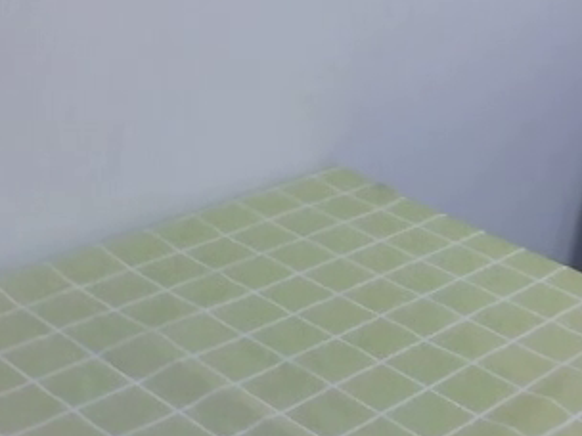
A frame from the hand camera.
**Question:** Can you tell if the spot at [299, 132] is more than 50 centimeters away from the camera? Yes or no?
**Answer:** Yes.

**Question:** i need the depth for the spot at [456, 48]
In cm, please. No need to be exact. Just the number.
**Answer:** 111

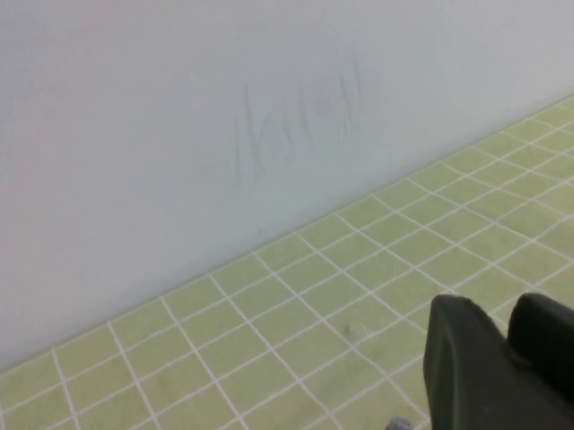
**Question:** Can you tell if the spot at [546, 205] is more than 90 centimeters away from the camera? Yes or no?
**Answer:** No.

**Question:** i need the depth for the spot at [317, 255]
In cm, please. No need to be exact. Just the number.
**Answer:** 50

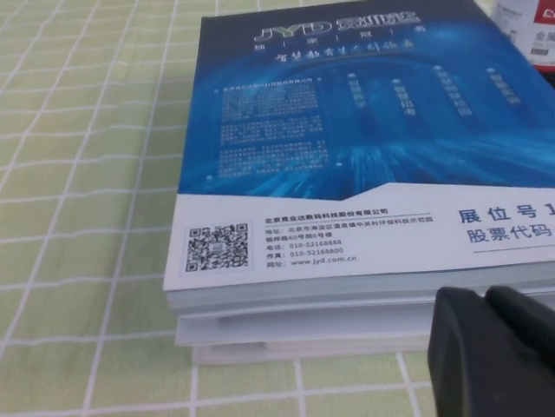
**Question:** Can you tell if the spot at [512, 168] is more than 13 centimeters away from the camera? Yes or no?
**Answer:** Yes.

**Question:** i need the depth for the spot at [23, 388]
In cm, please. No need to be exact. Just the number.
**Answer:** 25

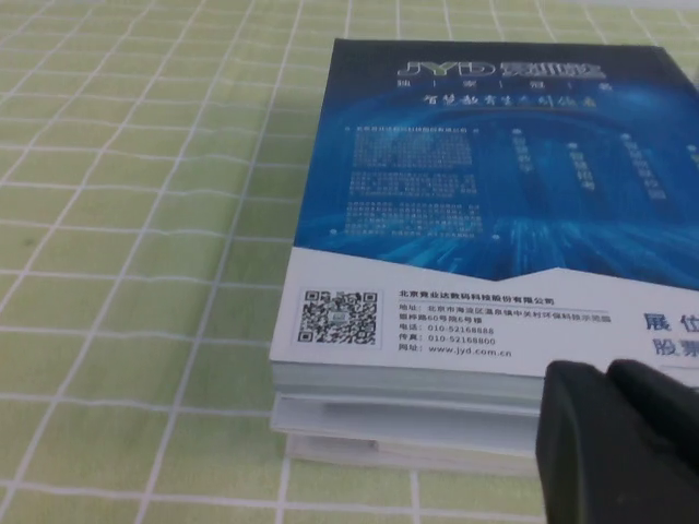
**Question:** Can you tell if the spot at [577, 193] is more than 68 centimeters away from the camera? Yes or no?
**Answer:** No.

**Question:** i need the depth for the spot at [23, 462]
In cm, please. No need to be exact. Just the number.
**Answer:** 25

